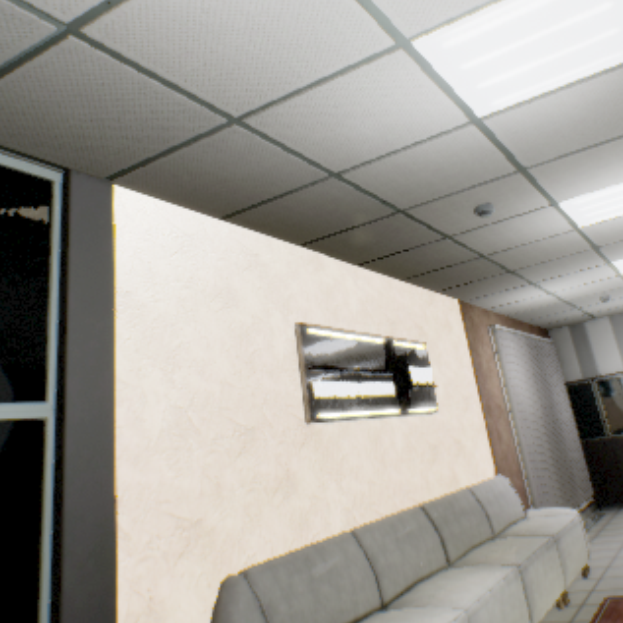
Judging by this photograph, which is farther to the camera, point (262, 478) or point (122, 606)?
point (262, 478)

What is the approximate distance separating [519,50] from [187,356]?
2631 mm

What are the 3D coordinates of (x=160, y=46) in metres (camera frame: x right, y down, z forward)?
(-0.63, -1.12, 2.54)

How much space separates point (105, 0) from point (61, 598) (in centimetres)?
253

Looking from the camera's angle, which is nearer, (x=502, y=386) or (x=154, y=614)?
(x=154, y=614)

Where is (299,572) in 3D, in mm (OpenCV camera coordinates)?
(-45, 1519, 4205)

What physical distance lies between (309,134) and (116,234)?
128 cm

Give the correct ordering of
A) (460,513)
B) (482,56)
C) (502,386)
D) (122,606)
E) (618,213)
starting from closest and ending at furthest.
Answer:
(482,56)
(122,606)
(618,213)
(460,513)
(502,386)

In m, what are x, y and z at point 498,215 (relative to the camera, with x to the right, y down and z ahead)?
(1.62, -0.85, 5.26)

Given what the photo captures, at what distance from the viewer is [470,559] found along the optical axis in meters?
5.79

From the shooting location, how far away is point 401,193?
4495 mm

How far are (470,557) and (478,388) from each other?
2.80 m

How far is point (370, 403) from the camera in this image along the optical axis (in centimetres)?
575

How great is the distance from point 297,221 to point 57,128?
2.05 metres

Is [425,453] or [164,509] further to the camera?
[425,453]

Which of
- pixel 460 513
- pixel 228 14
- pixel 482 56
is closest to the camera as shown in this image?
pixel 228 14

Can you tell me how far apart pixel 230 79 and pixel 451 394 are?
216 inches

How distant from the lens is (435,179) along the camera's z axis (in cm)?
432

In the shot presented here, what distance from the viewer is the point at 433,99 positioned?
10.5 feet

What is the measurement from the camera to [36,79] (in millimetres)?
2681

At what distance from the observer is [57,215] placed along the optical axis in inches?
138

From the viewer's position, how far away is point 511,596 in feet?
16.7

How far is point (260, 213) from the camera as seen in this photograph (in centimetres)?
453
